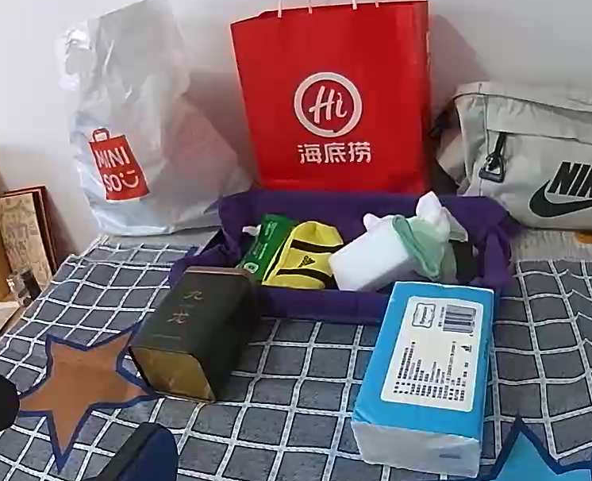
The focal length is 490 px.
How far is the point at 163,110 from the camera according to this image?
1.906 ft

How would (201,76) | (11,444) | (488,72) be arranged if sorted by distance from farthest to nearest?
(201,76), (488,72), (11,444)

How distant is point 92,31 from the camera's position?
0.52m

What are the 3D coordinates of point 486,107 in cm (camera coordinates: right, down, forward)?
(22.7, -16.8, 55.2)

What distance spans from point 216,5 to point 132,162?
0.28 m

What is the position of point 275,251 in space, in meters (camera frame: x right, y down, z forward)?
(-0.024, 0.012, 0.579)

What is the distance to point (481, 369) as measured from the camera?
327 mm

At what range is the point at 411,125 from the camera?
22.72 inches

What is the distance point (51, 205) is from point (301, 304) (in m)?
0.75

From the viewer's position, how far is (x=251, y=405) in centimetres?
40.9

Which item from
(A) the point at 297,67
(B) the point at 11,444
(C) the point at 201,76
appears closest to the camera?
(B) the point at 11,444

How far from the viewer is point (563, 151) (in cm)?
51.4

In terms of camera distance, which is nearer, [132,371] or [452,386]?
[452,386]

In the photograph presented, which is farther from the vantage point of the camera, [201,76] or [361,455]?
[201,76]

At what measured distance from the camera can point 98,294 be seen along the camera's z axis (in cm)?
60.2

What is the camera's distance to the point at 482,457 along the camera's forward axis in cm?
32.0

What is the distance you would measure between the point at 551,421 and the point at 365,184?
0.39m

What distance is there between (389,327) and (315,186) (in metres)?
0.31

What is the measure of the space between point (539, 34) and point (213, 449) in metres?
0.64

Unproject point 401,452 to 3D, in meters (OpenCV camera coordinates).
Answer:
(0.072, 0.150, 0.316)

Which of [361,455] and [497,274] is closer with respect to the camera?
[361,455]

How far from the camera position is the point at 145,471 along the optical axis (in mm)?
94

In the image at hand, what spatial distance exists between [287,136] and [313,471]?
42.7 cm
